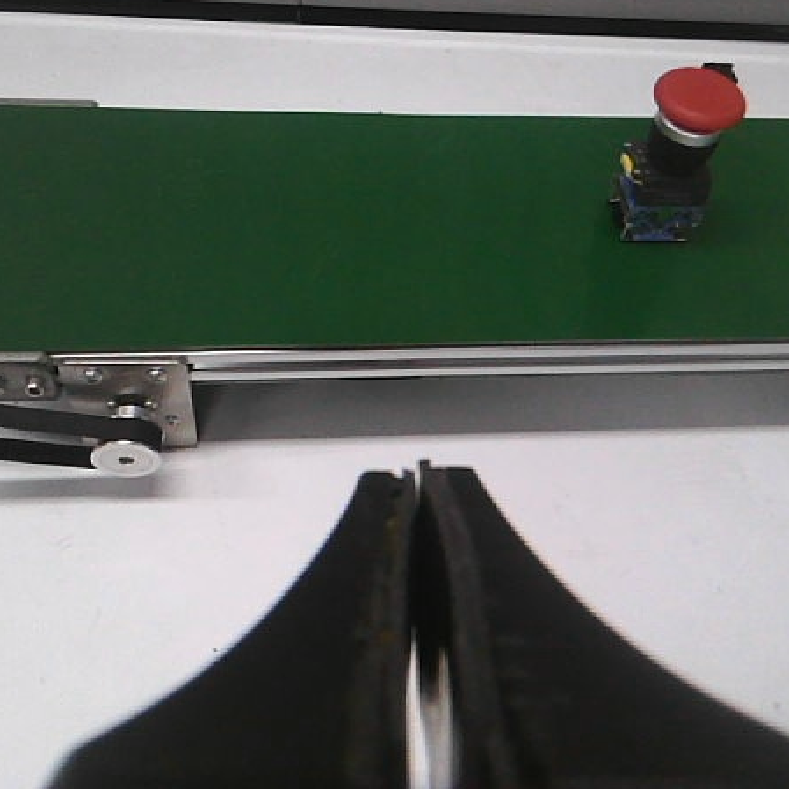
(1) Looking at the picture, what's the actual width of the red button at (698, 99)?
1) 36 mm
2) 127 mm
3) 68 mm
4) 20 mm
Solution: 1
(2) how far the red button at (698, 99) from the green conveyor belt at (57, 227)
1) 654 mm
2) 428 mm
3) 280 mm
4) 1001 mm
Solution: 3
